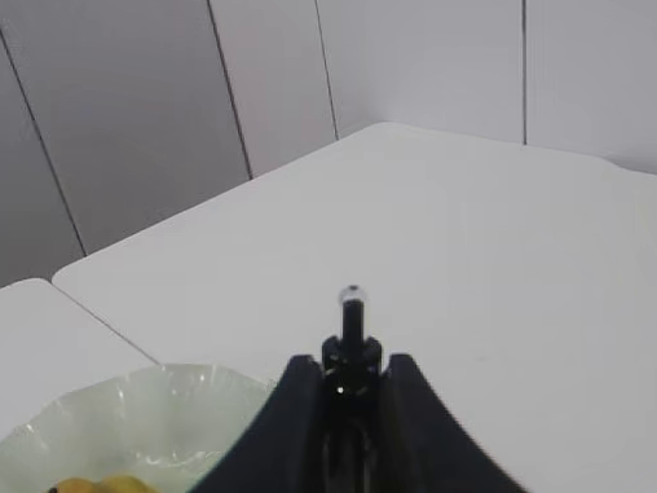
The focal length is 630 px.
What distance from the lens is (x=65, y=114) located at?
1201 mm

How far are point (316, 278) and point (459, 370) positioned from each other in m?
0.21

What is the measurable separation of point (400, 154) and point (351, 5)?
0.28m

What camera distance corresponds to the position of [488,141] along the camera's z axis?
95.2 cm

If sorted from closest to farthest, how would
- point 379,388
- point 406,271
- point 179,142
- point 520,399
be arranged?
point 379,388, point 520,399, point 406,271, point 179,142

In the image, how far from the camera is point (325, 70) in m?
1.17

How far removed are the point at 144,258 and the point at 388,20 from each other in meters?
0.54

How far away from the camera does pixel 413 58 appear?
1.01 m

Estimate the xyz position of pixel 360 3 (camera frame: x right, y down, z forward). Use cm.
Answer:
(5.2, -39.8, 103.8)

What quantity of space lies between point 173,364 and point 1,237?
0.86m

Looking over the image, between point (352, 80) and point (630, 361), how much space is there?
772mm

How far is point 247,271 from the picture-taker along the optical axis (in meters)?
0.71

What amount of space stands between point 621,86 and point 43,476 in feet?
2.44

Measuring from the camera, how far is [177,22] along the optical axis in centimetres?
129.7

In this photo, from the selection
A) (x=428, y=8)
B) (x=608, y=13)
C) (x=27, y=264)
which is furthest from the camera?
(x=27, y=264)

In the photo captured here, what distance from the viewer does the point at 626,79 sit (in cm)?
77.2

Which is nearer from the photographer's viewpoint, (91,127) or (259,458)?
(259,458)

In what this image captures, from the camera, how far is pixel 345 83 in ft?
3.76

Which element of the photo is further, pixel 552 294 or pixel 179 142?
pixel 179 142

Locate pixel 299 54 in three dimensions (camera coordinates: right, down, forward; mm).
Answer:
(-55, -363, 1204)

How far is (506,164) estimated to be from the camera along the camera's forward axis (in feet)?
2.83

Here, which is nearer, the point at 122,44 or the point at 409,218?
the point at 409,218

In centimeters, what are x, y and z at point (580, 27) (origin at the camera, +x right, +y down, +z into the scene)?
(31.6, -27.5, 78.9)
